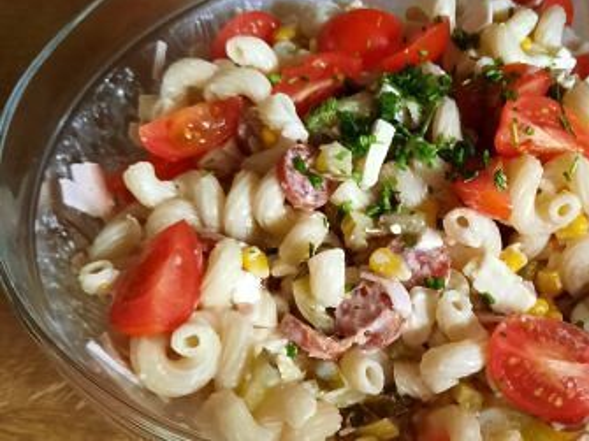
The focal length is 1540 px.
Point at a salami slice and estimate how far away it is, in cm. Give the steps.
Pixel: (313, 339)
Edges: (280, 325), (343, 352)
Apparent span = √((343 − 280)² + (352 − 325)²) = 69 px
Actual span ≈ 1.8 cm
Depth = focal length × actual span / apparent span = 1540 × 1.8 / 69 = 40.2 cm
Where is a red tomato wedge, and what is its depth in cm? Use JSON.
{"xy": [549, 368], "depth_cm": 38.3}
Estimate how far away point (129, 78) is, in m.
0.493
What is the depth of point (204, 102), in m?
0.450
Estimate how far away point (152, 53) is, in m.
0.500
